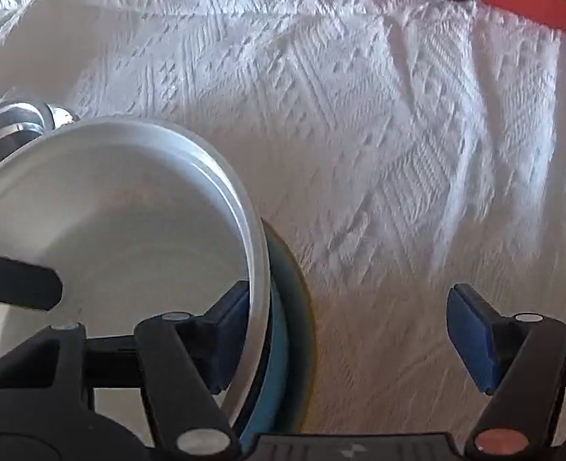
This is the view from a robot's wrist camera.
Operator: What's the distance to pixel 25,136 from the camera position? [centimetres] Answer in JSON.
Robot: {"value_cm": 32.1}
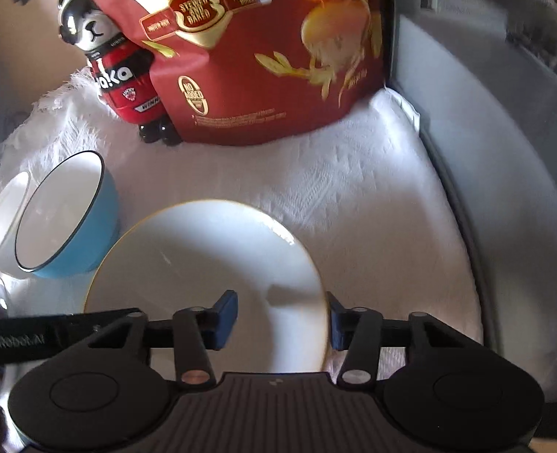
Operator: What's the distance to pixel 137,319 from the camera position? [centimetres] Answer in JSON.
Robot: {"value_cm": 7.9}
